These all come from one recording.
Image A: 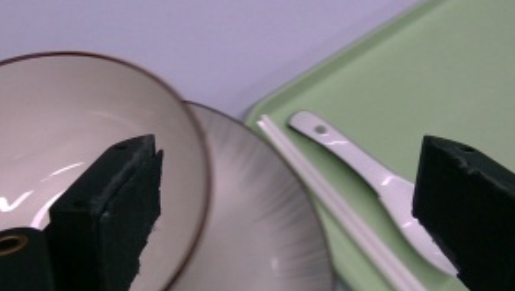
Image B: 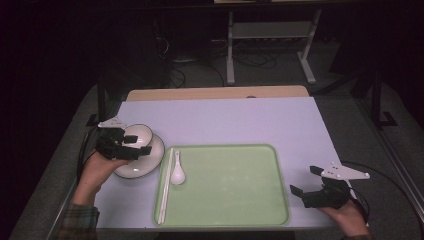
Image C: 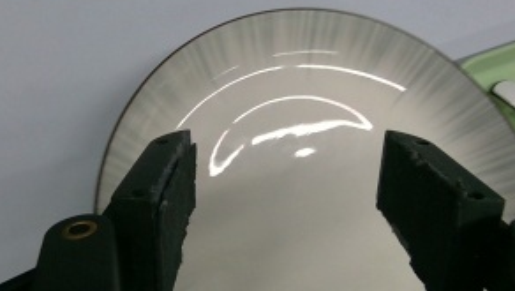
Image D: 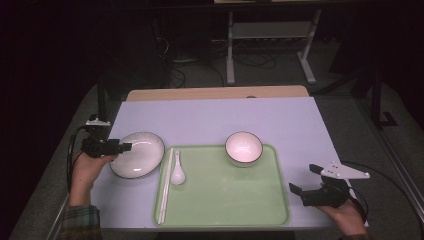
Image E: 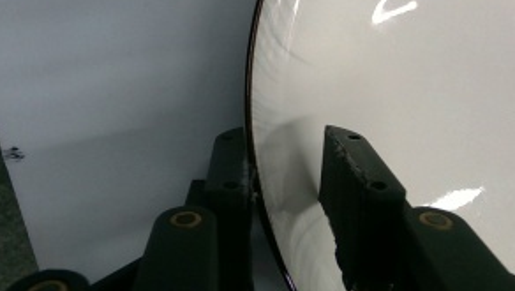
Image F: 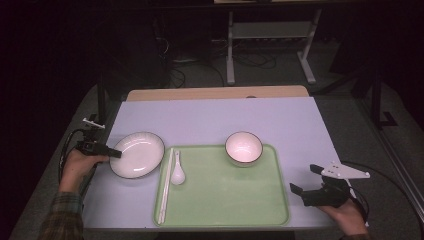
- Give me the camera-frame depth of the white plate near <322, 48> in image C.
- Approximately 18.5 centimeters.
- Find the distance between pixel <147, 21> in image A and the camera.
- Roughly 26.3 centimeters.
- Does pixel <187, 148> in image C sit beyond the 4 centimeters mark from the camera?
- Yep.
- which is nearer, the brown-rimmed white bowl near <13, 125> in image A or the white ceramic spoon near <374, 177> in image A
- The brown-rimmed white bowl.
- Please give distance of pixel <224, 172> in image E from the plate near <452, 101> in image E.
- Somewhere around 10.2 centimeters.
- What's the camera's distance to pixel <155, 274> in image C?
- Pixel <155, 274> in image C sits about 7.2 centimeters away.
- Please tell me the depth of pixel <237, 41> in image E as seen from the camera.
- Somewhere near 12.0 centimeters.
